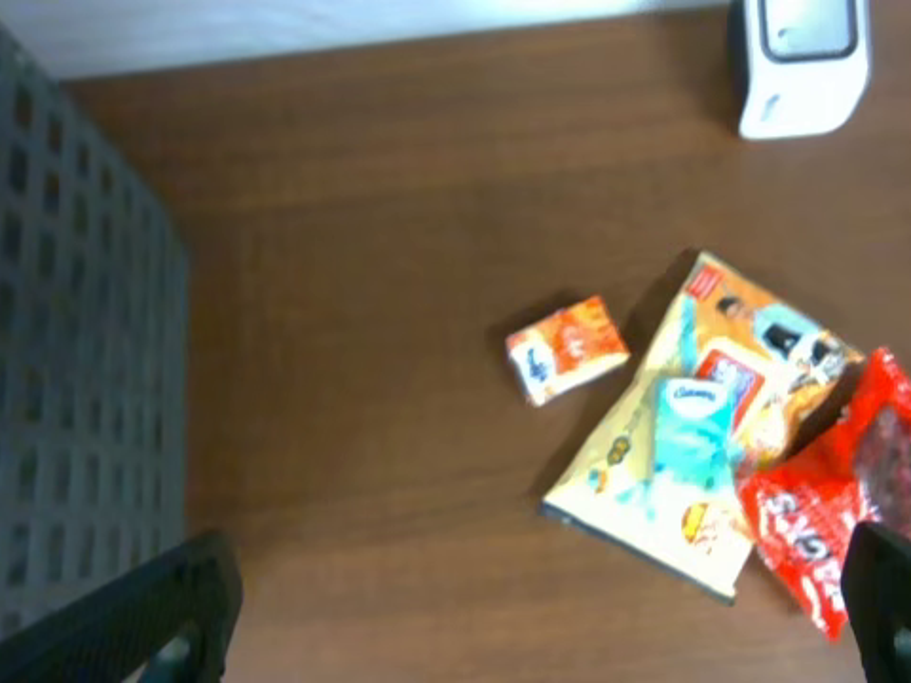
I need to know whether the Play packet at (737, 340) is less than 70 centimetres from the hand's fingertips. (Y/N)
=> Y
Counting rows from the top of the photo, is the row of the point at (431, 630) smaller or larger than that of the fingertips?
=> larger
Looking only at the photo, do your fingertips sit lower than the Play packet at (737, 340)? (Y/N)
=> Y
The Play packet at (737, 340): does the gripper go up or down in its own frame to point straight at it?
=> down
